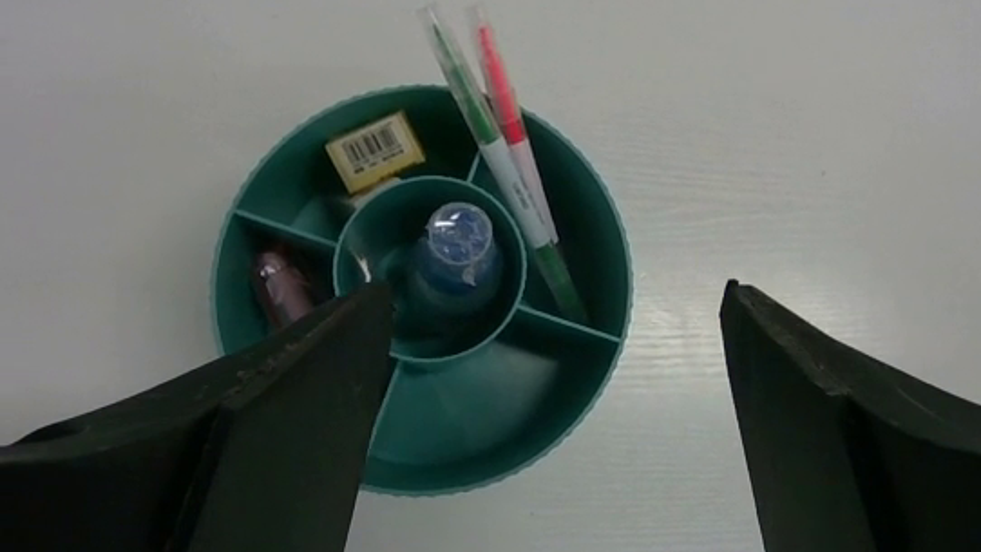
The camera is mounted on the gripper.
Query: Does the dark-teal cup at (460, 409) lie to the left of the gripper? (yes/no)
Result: Yes.
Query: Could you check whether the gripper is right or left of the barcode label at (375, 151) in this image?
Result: Right.
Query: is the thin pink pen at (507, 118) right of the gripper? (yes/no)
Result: No.
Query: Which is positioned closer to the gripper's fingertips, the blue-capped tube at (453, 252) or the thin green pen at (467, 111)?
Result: The blue-capped tube.
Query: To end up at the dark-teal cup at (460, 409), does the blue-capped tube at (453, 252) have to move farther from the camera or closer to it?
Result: Farther.
